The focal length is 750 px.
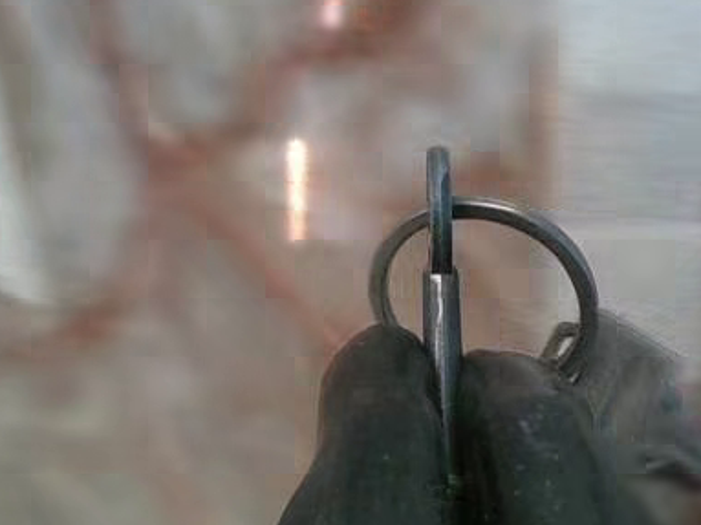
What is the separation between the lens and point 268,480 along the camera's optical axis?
0.794 feet

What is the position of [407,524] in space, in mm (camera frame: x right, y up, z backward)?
(5, -21, -59)

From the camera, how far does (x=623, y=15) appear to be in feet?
0.492

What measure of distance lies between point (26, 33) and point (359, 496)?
0.238 metres

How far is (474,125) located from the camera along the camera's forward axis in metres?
0.173

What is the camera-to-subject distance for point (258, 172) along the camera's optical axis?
21.3cm

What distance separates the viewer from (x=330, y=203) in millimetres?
202

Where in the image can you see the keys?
(657,421)

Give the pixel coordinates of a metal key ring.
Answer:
[485,275]

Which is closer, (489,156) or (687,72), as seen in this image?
(687,72)

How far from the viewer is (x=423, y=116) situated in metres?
0.180

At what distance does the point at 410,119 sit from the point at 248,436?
0.120 metres

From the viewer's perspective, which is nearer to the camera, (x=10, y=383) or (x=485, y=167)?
(x=485, y=167)

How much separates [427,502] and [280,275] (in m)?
0.159

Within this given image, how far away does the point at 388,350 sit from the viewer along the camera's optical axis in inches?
3.48

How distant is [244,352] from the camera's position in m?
0.233

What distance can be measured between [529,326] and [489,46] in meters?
0.064

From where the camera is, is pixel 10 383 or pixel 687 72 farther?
pixel 10 383

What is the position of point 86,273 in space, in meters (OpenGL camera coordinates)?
(-0.093, -0.004, -0.267)
